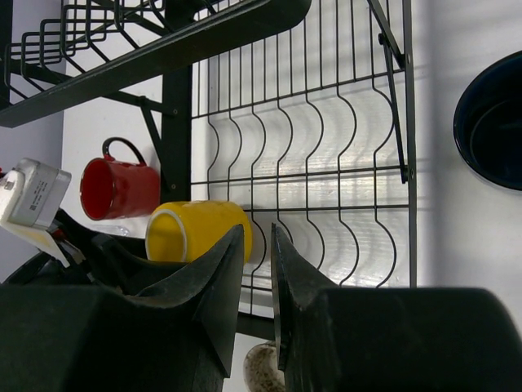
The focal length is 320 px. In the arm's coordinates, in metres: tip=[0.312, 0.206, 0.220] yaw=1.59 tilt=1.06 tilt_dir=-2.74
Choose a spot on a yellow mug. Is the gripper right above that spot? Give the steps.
Yellow mug: at (183, 229)
Spot straight below the gripper: (380, 224)
Error right in the picture ≈ -0.147 m
Error up in the picture ≈ -0.004 m
Picture right, in the arm's axes = (cos(yaw), sin(yaw)) = (cos(1.59), sin(1.59)) = (-0.019, 1.000)
Picture up, in the arm's axes = (-sin(yaw), cos(yaw)) = (-1.000, -0.019)
Move = error right × picture right + error up × picture up = -0.147 × (-0.019, 1.000) + (-0.004) × (-1.000, -0.019) = (0.007, -0.147) m
Goal = tip + move = (0.312, 0.206) + (0.007, -0.147) = (0.319, 0.059) m
Distance to move = √(0.007² + (-0.147)²) = 0.147 m
Lined up (within 0.02 m)? 0.147 ≥ 0.02, so no
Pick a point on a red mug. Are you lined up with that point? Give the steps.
Red mug: at (117, 189)
Spot straight below the gripper: (380, 224)
Error right in the picture ≈ -0.322 m
Error up in the picture ≈ 0.042 m
Picture right, in the arm's axes = (cos(yaw), sin(yaw)) = (cos(1.59), sin(1.59)) = (-0.019, 1.000)
Picture up, in the arm's axes = (-sin(yaw), cos(yaw)) = (-1.000, -0.019)
Move = error right × picture right + error up × picture up = -0.322 × (-0.019, 1.000) + 0.042 × (-1.000, -0.019) = (-0.036, -0.323) m
Goal = tip + move = (0.312, 0.206) + (-0.036, -0.323) = (0.276, -0.117) m
Distance to move = √((-0.036)² + (-0.323)²) = 0.325 m
Lined up (within 0.02 m)? 0.325 ≥ 0.02, so no
